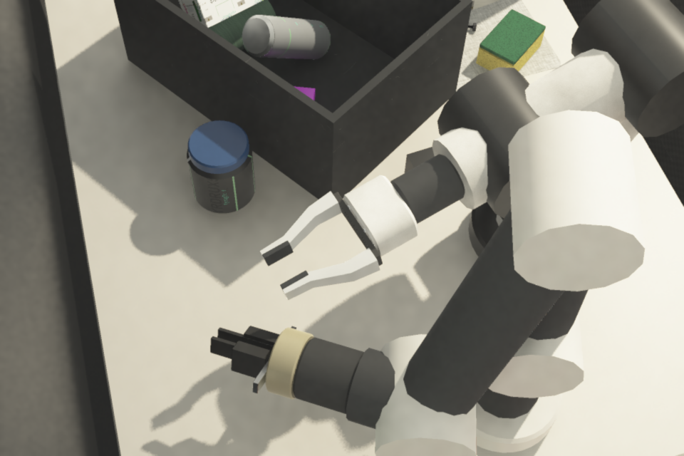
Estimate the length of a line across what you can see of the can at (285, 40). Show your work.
Actual size ~ 5.1 cm
Endpoints: (285, 58), (287, 18)
Size in pixels = sqrt((287 - 285)**2 + (58 - 18)**2) = 40 px
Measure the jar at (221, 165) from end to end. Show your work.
Actual size ~ 11.4 cm
Endpoints: (213, 121), (230, 212)
Size in pixels = sqrt((230 - 213)**2 + (212 - 121)**2) = 93 px
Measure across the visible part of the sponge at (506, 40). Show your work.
Actual size ~ 6.4 cm
Endpoints: (493, 29), (528, 59)
Size in pixels = sqrt((528 - 493)**2 + (59 - 29)**2) = 46 px
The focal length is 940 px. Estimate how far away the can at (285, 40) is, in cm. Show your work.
Distance = focal length * actual size / size in pixels = 940 * 5.1 / 40 = 119.8 cm
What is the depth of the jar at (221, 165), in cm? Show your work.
Distance = focal length * actual size / size in pixels = 940 * 11.4 / 93 = 115.2 cm
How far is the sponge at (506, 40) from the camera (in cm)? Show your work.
Distance = focal length * actual size / size in pixels = 940 * 6.4 / 46 = 130.8 cm
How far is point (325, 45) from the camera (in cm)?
129.1
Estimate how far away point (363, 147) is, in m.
1.158
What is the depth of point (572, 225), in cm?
66.7
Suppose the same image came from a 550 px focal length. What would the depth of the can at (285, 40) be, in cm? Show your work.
Distance = focal length * actual size / size in pixels = 550 * 5.1 / 40 = 70.1 cm
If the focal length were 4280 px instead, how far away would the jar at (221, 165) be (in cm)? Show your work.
Distance = focal length * actual size / size in pixels = 4280 * 11.4 / 93 = 524.6 cm
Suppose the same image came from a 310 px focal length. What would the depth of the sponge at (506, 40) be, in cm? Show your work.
Distance = focal length * actual size / size in pixels = 310 * 6.4 / 46 = 43.1 cm
